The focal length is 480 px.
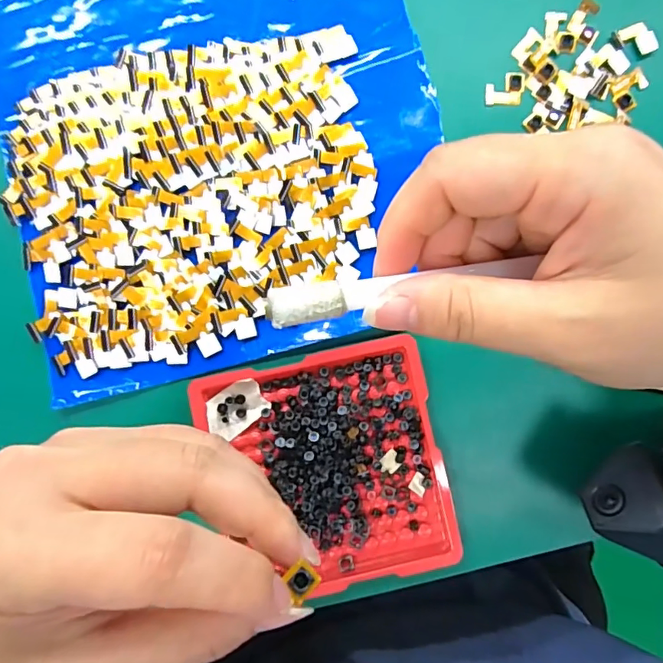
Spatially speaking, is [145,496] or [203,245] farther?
[203,245]

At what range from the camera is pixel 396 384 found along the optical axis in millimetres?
214

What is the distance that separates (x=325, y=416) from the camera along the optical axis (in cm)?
21.2

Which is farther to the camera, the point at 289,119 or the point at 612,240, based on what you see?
the point at 289,119

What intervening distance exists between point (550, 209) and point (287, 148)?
0.141 meters

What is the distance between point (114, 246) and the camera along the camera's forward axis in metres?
0.226

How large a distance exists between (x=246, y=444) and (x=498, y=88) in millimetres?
198

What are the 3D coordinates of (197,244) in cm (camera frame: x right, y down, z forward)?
(-5.9, -3.9, 22.4)

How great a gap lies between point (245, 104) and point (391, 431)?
0.528 feet

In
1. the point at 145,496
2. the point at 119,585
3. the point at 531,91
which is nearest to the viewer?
the point at 119,585

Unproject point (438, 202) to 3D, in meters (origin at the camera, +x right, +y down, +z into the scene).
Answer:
(0.029, -0.034, 0.126)

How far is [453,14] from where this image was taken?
221mm

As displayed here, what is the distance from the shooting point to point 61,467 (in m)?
0.131

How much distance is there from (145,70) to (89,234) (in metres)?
0.079

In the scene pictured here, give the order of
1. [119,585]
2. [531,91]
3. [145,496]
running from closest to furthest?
[119,585] → [145,496] → [531,91]

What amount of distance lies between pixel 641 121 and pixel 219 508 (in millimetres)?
275

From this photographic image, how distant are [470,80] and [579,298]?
150 mm

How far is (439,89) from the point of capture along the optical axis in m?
0.220

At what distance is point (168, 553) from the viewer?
0.108m

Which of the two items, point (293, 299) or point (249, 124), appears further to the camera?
point (249, 124)

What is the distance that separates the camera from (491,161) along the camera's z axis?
0.116m

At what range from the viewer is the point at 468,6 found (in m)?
0.221

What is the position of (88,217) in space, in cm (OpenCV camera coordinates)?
(-10.7, -5.1, 22.8)
